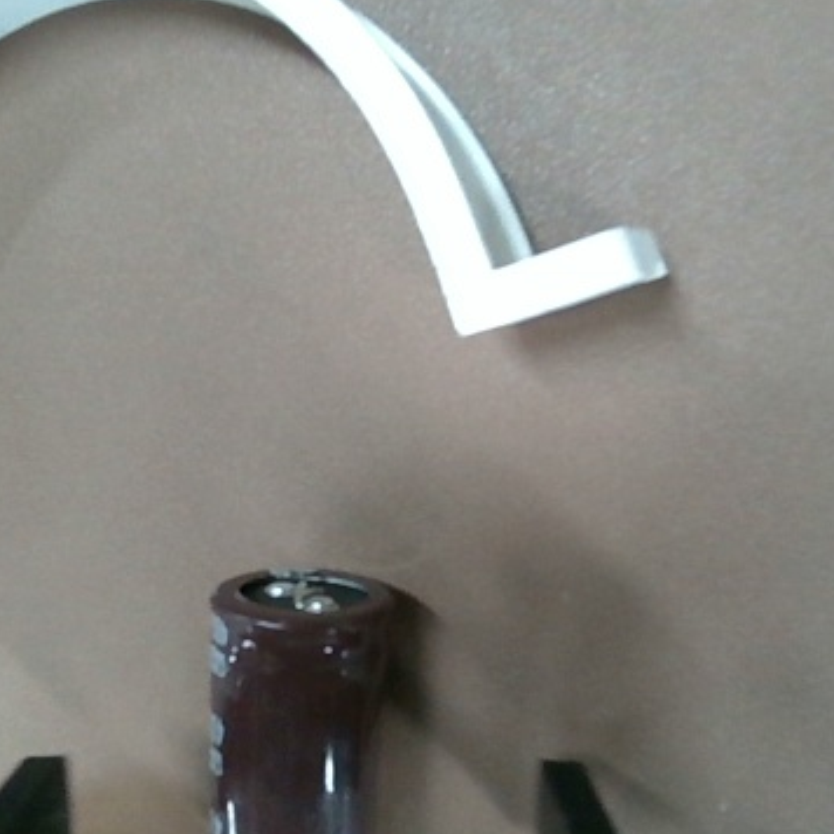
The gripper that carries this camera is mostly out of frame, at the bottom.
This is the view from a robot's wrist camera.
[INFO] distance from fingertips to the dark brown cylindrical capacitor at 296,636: 4.7 cm
